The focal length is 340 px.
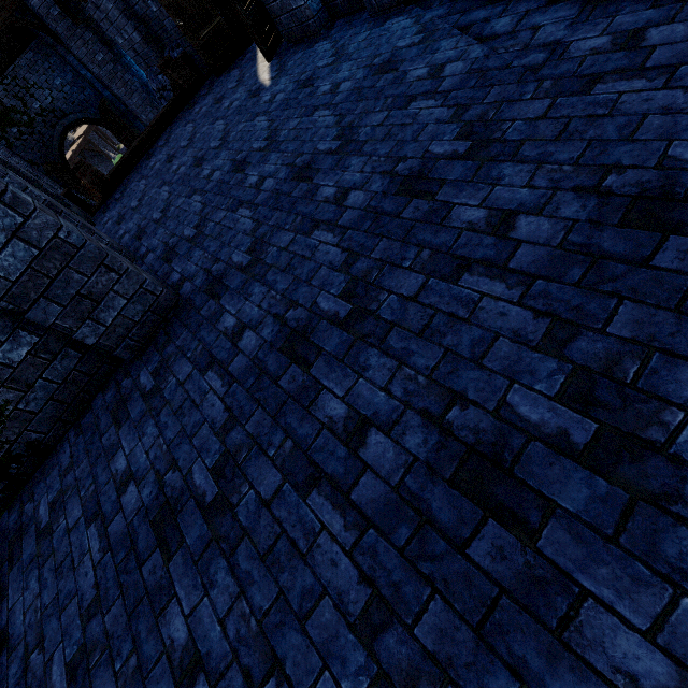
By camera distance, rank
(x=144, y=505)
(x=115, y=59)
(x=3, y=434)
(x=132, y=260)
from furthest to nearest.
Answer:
1. (x=115, y=59)
2. (x=132, y=260)
3. (x=3, y=434)
4. (x=144, y=505)

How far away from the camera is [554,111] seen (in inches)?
88.1

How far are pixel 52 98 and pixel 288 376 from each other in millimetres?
20536

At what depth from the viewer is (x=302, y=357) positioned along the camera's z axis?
7.85ft

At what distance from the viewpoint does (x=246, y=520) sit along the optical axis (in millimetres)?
2021

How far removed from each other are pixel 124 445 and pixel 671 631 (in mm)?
3529

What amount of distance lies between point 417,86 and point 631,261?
2.69 m

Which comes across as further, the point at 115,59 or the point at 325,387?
the point at 115,59

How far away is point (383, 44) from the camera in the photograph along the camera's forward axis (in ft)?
13.2

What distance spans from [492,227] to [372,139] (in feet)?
5.84

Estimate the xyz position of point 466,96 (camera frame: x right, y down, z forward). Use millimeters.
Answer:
(988, -2006, 2785)

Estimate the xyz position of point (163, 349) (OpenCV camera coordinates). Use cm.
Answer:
(-179, 6, 342)

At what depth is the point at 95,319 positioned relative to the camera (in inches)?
127

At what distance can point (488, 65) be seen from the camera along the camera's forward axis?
2.82 meters

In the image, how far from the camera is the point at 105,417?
11.2 ft

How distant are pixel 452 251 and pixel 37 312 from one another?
339cm

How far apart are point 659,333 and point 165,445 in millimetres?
3134

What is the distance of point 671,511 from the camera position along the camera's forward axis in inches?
46.1

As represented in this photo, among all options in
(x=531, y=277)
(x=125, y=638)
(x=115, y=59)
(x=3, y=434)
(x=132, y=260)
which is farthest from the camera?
(x=115, y=59)

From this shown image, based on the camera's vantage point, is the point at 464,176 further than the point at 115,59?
No

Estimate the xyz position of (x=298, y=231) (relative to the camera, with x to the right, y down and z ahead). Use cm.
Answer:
(-42, -103, 315)

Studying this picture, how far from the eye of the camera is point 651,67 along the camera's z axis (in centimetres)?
201

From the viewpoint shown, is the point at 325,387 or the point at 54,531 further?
the point at 54,531
